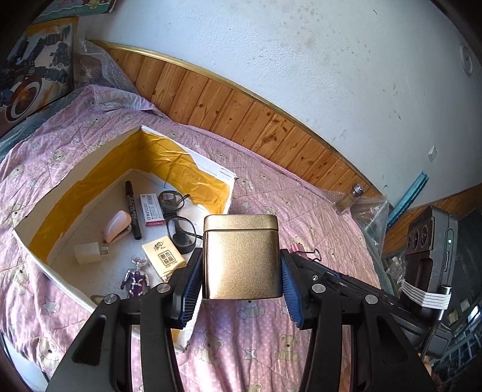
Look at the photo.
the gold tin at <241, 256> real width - 1.7 in
